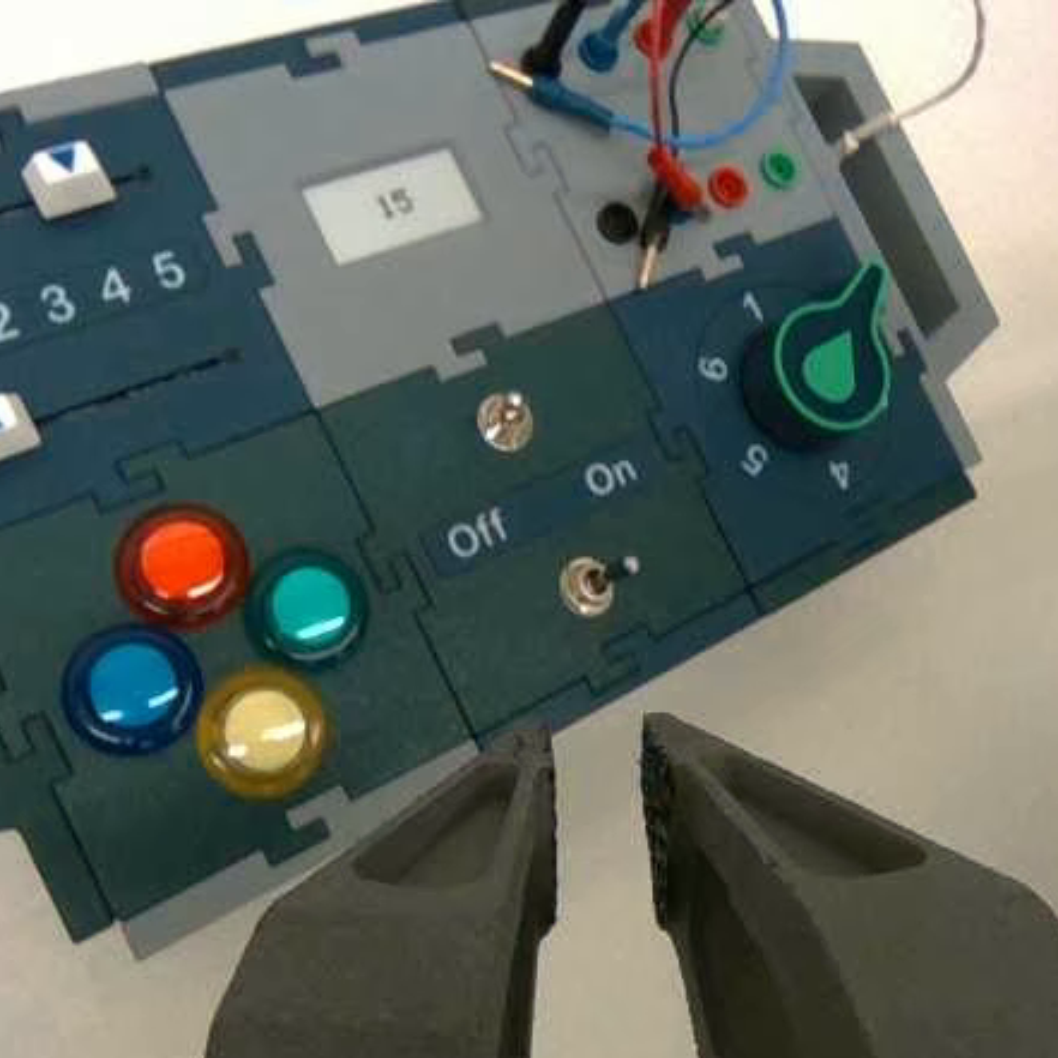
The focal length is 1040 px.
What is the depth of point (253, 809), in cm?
26.3
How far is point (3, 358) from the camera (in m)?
0.262
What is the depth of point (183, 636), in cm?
26.5
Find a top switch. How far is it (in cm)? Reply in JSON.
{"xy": [70, 185], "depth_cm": 26.7}
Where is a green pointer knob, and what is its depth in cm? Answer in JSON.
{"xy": [819, 370], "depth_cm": 32.1}
